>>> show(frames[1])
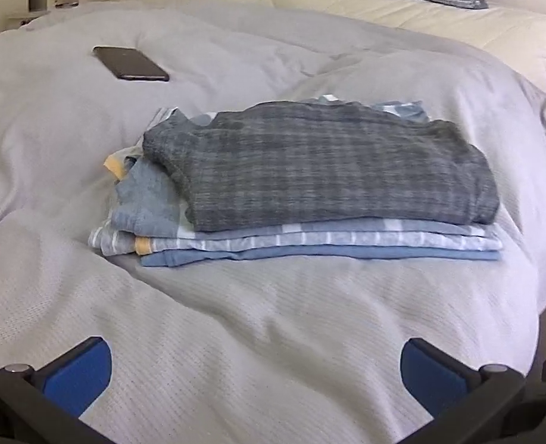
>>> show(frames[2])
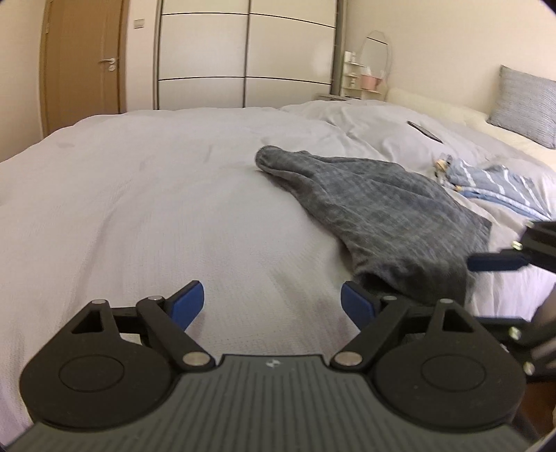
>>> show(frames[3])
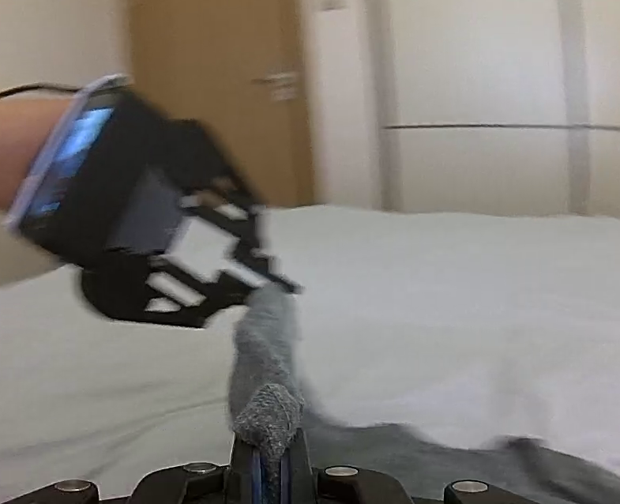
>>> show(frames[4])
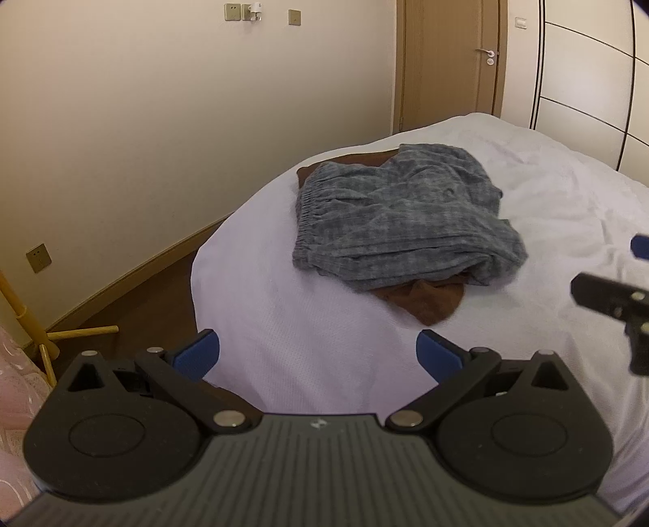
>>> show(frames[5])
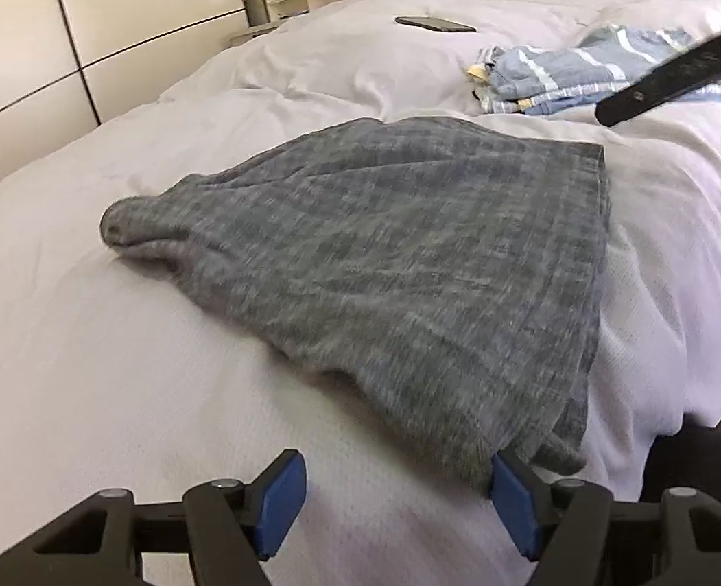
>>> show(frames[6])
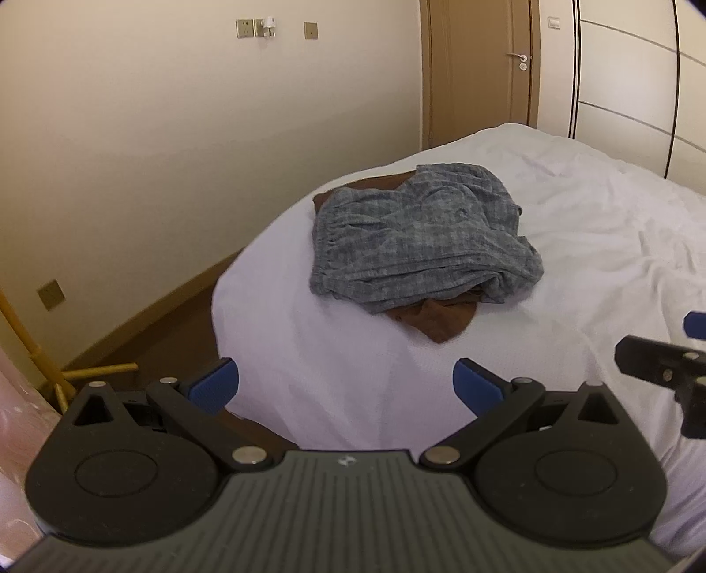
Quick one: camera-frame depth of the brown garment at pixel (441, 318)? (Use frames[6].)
32.4 centimetres
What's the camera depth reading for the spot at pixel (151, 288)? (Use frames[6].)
132.4 centimetres
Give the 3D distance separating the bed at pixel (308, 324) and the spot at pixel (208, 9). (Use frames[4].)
148.0 centimetres
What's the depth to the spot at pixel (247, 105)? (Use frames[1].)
58.0 centimetres
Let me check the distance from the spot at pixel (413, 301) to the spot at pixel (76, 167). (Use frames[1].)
35.2 centimetres
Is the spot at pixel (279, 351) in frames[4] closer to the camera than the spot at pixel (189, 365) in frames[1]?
no
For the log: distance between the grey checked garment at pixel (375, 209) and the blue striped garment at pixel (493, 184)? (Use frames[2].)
42.2 centimetres
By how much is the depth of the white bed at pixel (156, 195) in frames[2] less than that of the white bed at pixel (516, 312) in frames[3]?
50.6 centimetres
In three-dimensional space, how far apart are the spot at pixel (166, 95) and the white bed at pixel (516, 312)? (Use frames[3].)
239.6 centimetres
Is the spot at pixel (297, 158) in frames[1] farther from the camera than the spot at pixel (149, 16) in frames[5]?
no
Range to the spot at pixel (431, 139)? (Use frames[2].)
69.5 centimetres
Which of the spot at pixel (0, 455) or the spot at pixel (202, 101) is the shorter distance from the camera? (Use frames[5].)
the spot at pixel (0, 455)
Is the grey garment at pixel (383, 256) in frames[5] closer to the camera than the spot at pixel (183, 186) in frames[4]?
yes
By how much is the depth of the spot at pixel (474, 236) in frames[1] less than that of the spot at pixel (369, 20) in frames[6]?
133.7 centimetres
